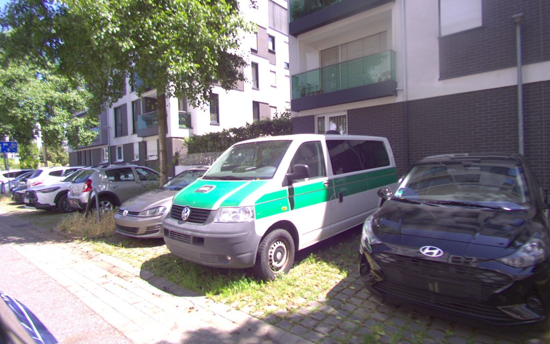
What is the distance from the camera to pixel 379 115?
32.7 feet

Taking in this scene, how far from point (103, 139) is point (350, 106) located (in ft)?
68.3

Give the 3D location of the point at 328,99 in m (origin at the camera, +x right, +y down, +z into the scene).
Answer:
(1.86, -2.44, 10.63)

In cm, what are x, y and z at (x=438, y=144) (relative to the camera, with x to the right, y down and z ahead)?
(474, -77, 889)

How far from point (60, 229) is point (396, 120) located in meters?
9.82

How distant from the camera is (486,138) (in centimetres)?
812

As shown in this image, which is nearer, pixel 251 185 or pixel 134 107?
pixel 251 185

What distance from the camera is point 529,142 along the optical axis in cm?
757

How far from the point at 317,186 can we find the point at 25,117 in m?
16.3

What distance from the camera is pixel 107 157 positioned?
25.3 m

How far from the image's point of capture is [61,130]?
15.8m

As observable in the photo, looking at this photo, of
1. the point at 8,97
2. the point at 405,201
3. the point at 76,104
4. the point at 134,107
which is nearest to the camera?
the point at 405,201

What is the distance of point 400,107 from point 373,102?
859 mm

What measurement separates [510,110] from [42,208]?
1423cm

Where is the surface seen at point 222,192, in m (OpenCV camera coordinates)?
(-0.65, 0.25, 3.80)

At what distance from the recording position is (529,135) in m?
7.56

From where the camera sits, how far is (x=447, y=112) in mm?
8871

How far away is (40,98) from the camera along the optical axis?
49.2 feet

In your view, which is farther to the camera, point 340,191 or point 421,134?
point 421,134

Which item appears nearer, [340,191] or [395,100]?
[340,191]

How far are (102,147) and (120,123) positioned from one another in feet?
11.6

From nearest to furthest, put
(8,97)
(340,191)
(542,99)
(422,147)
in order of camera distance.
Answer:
(340,191) < (542,99) < (422,147) < (8,97)

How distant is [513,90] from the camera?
7737mm
